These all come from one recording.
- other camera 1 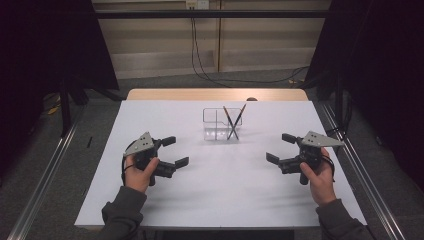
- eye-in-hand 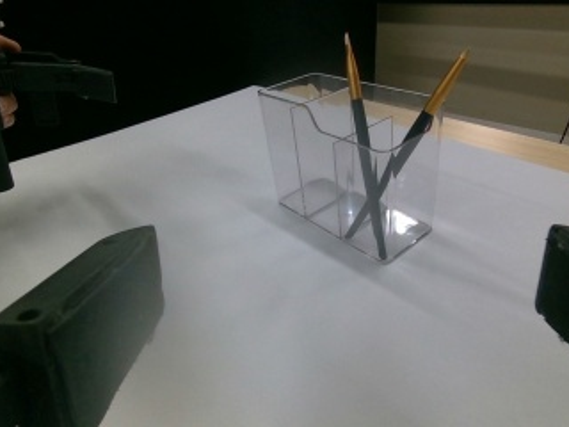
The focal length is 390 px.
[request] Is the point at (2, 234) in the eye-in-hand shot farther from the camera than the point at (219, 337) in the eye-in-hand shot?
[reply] yes
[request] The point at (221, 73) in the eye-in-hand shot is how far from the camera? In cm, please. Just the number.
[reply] 100.4
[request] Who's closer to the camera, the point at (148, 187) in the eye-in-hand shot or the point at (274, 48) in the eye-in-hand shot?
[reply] point at (148, 187) in the eye-in-hand shot
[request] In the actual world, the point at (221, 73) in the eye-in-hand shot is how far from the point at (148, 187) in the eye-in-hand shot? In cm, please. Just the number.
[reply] 67.9
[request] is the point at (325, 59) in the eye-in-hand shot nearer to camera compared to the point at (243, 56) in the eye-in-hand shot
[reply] no
